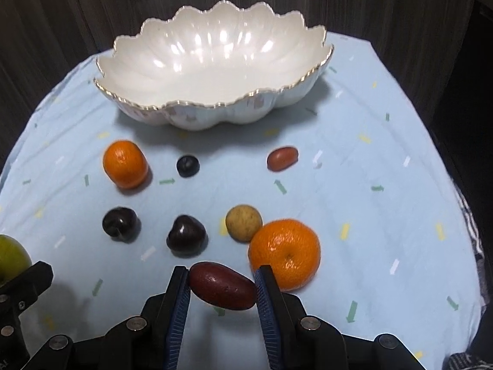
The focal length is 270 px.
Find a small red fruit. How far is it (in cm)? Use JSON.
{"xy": [282, 158], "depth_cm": 22.8}
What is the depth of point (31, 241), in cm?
21.8
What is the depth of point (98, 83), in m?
0.238
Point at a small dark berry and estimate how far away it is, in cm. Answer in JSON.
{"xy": [188, 166], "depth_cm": 23.7}
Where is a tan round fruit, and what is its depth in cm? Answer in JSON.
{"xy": [243, 223], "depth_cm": 18.8}
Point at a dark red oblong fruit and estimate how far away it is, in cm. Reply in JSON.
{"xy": [222, 285], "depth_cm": 10.9}
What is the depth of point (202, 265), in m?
0.115
